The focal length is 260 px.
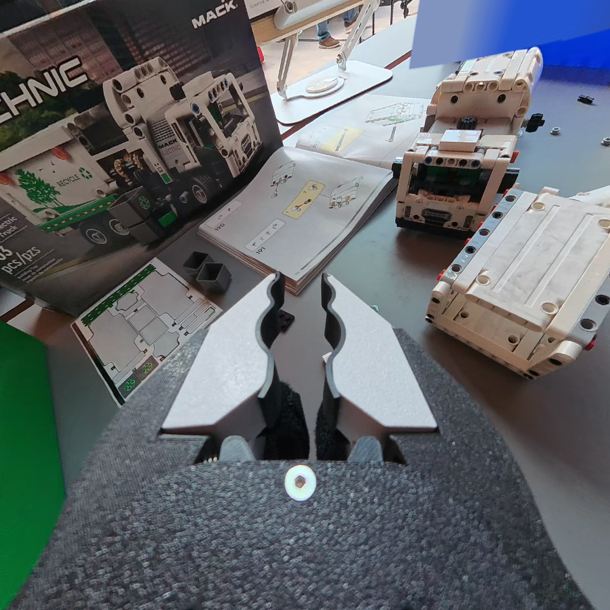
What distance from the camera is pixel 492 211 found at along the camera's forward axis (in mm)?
167

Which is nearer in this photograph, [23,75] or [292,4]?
[23,75]

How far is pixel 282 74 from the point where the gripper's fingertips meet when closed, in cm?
48.7

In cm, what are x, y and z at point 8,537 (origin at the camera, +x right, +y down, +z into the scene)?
(-16.4, 12.9, 14.1)

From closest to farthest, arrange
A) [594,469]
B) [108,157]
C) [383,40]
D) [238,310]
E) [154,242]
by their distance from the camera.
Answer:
[238,310], [594,469], [108,157], [154,242], [383,40]

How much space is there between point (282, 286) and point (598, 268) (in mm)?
166

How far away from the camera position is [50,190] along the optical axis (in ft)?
0.751

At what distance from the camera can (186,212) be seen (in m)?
0.326

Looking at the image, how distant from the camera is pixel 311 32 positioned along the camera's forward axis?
3.454 m

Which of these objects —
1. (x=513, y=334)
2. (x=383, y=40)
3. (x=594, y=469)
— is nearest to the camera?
(x=594, y=469)

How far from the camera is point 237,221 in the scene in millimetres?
317

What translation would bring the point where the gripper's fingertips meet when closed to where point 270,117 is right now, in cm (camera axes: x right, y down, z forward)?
(-4.6, -23.8, 19.2)

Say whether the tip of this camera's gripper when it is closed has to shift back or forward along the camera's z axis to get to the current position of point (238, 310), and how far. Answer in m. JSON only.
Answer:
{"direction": "back", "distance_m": 0.047}

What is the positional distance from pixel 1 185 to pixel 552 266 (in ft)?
1.302

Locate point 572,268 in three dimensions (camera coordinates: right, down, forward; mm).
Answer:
(144, -20, 138)

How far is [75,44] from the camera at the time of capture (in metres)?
0.202

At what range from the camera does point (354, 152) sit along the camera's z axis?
1.110 feet

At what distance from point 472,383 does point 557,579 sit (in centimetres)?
14.9

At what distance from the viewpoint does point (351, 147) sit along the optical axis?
34.5 cm

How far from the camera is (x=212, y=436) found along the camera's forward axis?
0.062 meters

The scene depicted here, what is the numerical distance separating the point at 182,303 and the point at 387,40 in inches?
28.84

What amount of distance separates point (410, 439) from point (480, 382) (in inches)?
5.70

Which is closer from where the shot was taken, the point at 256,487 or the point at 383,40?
the point at 256,487

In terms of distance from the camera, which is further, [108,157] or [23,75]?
[108,157]

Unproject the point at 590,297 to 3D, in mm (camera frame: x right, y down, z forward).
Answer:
(144, -4, 129)

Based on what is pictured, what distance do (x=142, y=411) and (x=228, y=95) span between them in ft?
1.168

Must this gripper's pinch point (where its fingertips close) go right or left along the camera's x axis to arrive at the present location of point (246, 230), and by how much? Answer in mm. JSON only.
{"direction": "left", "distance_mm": 70}
